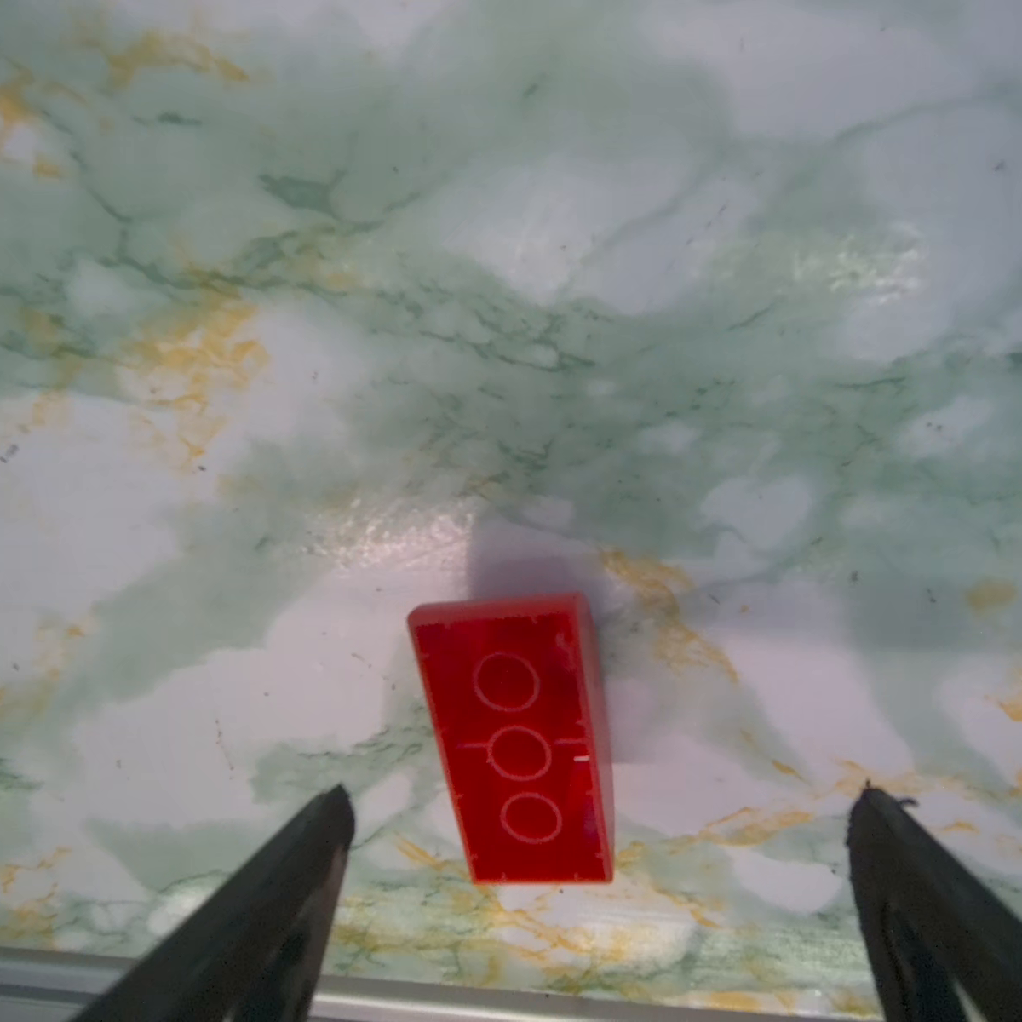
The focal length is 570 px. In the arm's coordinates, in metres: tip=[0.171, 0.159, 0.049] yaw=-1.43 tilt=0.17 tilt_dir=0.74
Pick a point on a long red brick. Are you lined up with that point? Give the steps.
Long red brick: pixel (513, 739)
Going straight down, the gripper lands at: (593, 738)
Offset right in the picture ≈ -0.016 m
Offset up in the picture ≈ -0.002 m
Picture right, in the arm's axes = (cos(yaw), sin(yaw)) = (cos(-1.43), sin(-1.43)) = (0.140, -0.990)
Picture up, in the arm's axes = (-sin(yaw), cos(yaw)) = (0.990, 0.140)
Move = offset right × picture right + offset up × picture up = -0.016 × (0.140, -0.990) + (-0.002) × (0.990, 0.140) = (-0.004, 0.016) m
Target = tip + move = (0.171, 0.159) + (-0.004, 0.016) = (0.167, 0.175) m
Distance to move = √((-0.004)² + 0.016²) = 0.016 m
Lined up (within 0.02 m)? 0.016 < 0.02, so yes
